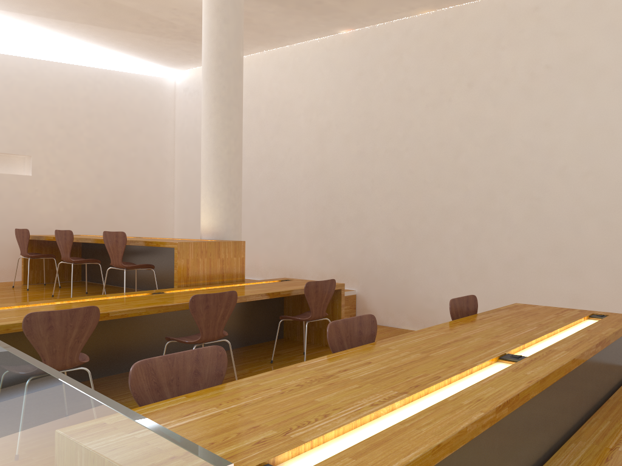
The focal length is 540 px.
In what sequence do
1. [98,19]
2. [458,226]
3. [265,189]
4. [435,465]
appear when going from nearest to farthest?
[435,465] → [458,226] → [98,19] → [265,189]

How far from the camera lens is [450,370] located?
1.97 m

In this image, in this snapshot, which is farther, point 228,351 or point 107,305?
point 228,351

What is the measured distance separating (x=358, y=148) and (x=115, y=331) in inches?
140

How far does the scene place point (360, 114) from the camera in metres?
6.38

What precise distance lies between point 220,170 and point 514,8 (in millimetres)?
3269

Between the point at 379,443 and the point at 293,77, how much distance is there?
6331mm

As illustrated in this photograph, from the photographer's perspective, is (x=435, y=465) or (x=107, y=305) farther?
(x=107, y=305)

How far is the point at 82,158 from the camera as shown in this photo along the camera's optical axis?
7611 mm

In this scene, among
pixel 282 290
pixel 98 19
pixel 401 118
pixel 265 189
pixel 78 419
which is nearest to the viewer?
pixel 78 419

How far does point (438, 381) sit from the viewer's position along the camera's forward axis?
5.97ft

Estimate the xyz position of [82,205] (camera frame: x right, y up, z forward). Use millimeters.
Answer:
(-3232, 383, 7632)

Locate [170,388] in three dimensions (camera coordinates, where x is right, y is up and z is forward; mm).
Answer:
(-462, -512, 1777)

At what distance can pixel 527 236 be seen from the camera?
16.8 ft

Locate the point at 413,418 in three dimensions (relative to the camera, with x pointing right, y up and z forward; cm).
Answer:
(28, -51, 147)

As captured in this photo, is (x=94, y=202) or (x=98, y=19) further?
(x=94, y=202)

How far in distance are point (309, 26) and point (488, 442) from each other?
5742mm

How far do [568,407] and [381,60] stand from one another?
15.8 feet

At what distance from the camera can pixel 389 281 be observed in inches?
241

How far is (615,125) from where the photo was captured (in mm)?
4632

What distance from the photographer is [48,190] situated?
23.8 ft

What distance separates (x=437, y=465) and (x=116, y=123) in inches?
304

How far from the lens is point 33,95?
7099mm
